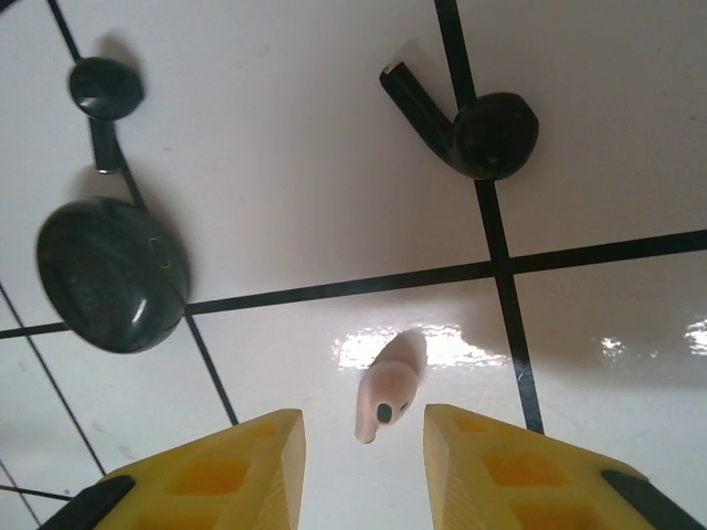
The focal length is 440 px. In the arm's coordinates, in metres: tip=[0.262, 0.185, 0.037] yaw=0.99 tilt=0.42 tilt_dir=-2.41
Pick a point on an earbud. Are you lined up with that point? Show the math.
Earbud: pixel (489, 140)
Going straight down, the gripper lands at: (392, 381)
Offset right in the picture ≈ 0.019 m
Offset up in the picture ≈ 0.058 m
Picture right, in the arm's axes = (cos(yaw), sin(yaw)) = (cos(0.99), sin(0.99)) = (0.549, 0.836)
Picture up, in the arm's axes = (-sin(yaw), cos(yaw)) = (-0.836, 0.549)
Move = offset right × picture right + offset up × picture up = 0.019 × (0.549, 0.836) + 0.058 × (-0.836, 0.549) = (-0.038, 0.048) m
Target = tip + move = (0.262, 0.185) + (-0.038, 0.048) = (0.224, 0.233) m
Distance to move = √((-0.038)² + 0.048²) = 0.061 m
Lined up (within 0.02 m)? 0.061 ≥ 0.02, so no
